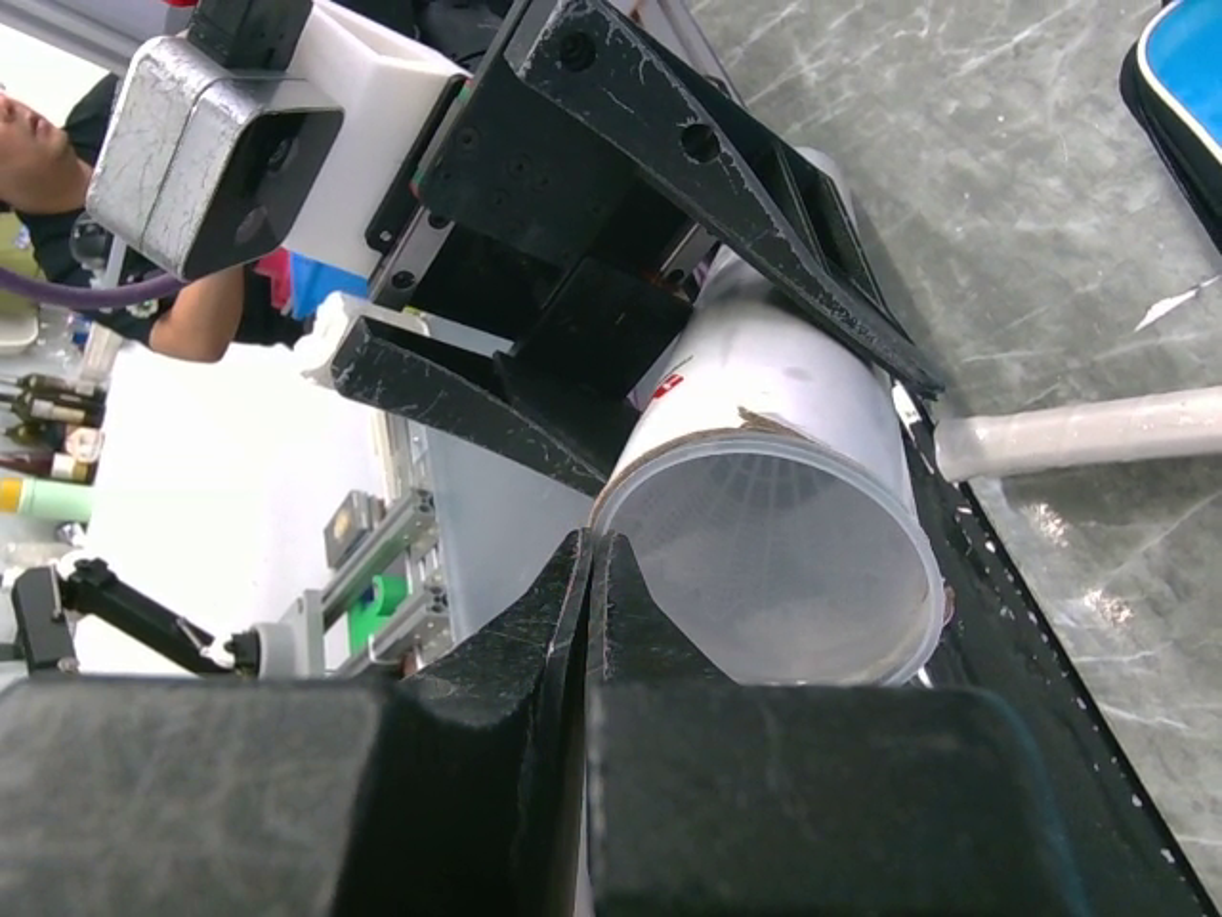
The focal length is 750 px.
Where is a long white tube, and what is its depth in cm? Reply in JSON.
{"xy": [1177, 425], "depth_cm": 28.5}
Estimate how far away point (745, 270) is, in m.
0.212
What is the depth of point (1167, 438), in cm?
28.8
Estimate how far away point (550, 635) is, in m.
0.092
